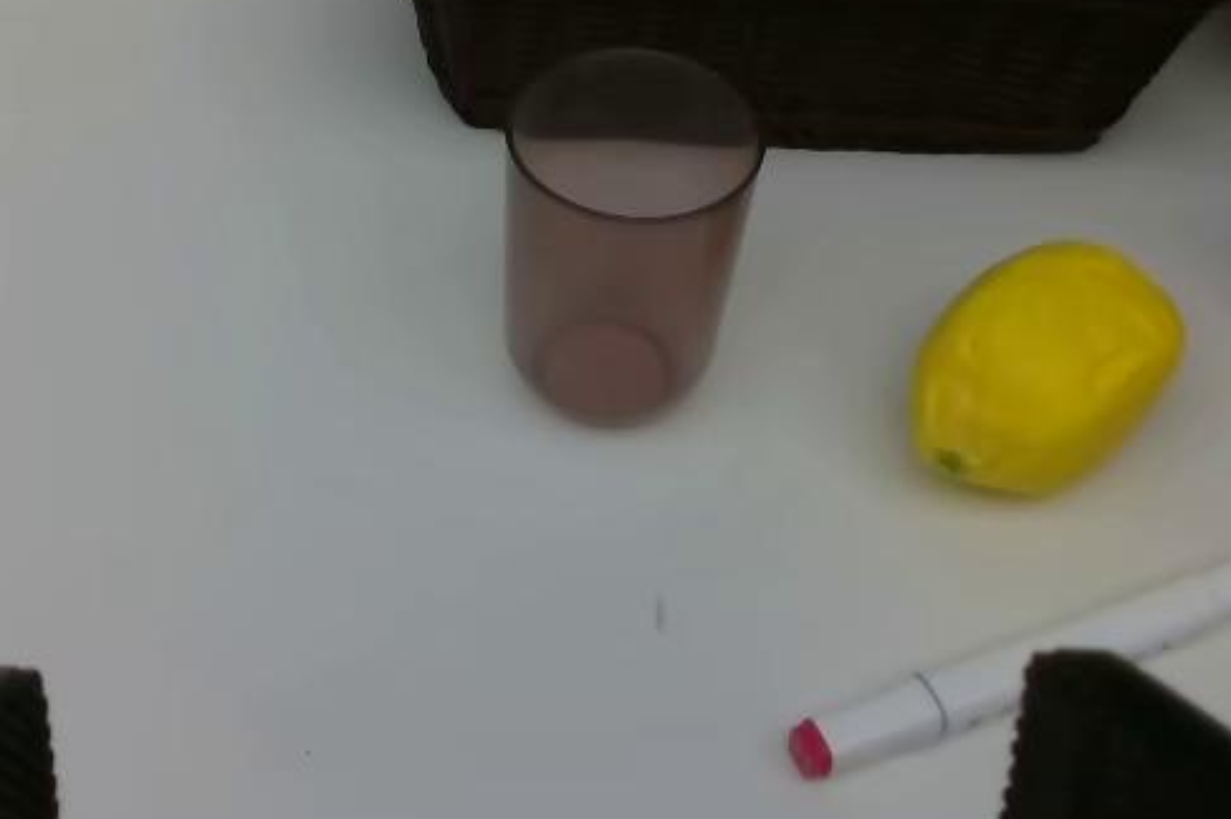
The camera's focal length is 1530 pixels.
Estimate the width of the translucent brownish cup at pixel (635, 147): is it above 2 inches? Return a boolean.
True
Getting the translucent brownish cup at pixel (635, 147) to the yellow lemon at pixel (1040, 370) means moving it which way on screen, right or left?
right
To get the yellow lemon at pixel (1040, 370) onto the translucent brownish cup at pixel (635, 147), is the required image direction down or up?
up
